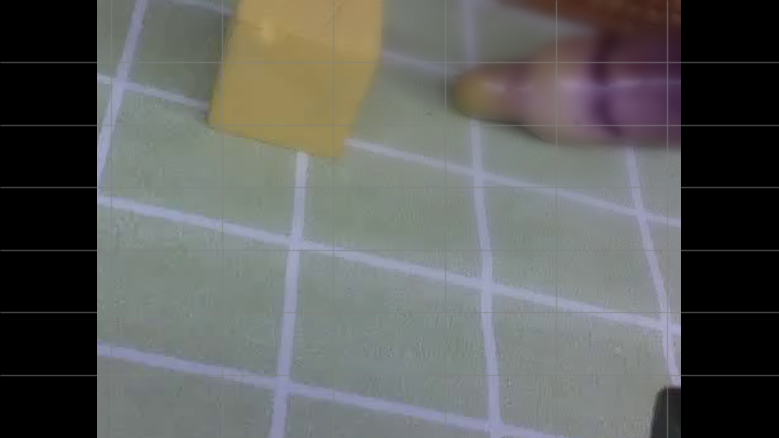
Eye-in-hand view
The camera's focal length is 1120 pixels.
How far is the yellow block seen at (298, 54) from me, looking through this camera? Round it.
10 inches
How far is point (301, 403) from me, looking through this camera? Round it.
9 inches
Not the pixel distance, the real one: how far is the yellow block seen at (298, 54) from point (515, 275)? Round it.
3 inches
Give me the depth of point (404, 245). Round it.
11 inches
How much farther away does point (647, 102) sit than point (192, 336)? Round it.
3 inches
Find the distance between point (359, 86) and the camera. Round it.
10 inches
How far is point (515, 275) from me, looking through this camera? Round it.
11 inches
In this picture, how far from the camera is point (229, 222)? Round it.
10 inches
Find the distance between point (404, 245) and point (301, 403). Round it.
2 inches
